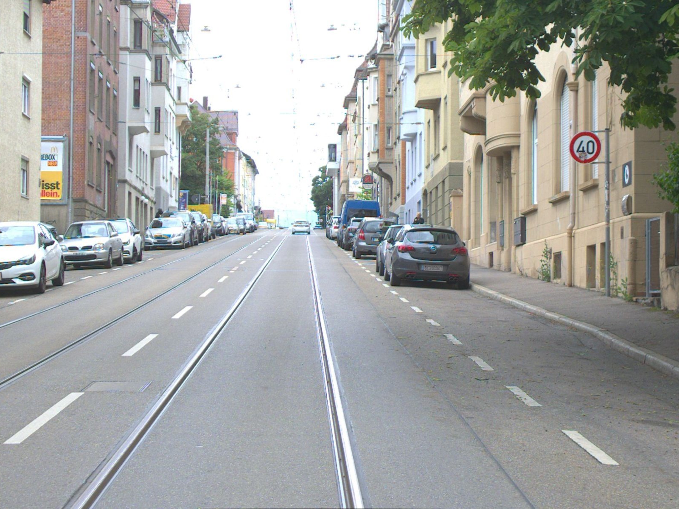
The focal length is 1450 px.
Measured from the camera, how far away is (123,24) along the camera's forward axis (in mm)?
71310

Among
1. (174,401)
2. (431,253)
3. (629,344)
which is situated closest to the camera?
(174,401)

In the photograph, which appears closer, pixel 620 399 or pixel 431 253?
pixel 620 399

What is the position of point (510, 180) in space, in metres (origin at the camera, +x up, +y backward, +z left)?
(2.01, -40.18, -4.71)

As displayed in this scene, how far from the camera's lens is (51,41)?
5168 cm

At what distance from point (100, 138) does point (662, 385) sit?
2025 inches

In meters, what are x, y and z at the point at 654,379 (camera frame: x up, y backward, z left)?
(-1.32, -15.42, -3.33)

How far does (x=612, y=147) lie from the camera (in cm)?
2587

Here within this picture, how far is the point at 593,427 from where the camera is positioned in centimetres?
1125

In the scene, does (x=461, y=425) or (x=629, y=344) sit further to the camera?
(x=629, y=344)

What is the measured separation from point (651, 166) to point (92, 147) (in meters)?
42.1

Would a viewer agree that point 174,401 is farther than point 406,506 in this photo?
Yes

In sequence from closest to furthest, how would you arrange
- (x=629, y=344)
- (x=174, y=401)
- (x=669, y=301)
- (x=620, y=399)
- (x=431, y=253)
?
1. (x=174, y=401)
2. (x=620, y=399)
3. (x=629, y=344)
4. (x=669, y=301)
5. (x=431, y=253)

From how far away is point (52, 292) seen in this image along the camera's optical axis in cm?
2842

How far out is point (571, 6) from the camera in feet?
45.9

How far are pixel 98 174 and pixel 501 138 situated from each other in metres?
28.9

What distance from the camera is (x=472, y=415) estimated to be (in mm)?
11830

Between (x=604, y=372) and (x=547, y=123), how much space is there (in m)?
21.3

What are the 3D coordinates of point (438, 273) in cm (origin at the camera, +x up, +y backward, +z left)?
(-43, -3291, -223)

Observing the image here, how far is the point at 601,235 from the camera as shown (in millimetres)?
27984

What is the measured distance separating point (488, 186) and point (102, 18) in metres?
25.8

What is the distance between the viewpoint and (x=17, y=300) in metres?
26.4

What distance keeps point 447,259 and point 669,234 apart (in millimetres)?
9222
